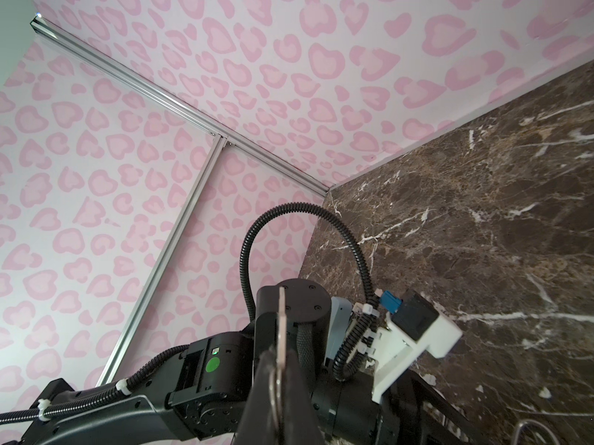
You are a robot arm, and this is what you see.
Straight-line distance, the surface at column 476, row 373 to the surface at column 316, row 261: forty-six centimetres.
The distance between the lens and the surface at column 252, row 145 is eighty-two centimetres.
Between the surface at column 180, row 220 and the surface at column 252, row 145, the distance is thirty-two centimetres.
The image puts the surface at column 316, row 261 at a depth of seventy-two centimetres.
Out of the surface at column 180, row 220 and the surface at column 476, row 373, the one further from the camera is the surface at column 180, row 220.
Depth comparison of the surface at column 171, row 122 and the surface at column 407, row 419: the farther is the surface at column 171, row 122.
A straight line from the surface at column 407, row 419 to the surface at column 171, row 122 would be eighty-six centimetres long.
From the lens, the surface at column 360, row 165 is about seventy-three centimetres away.
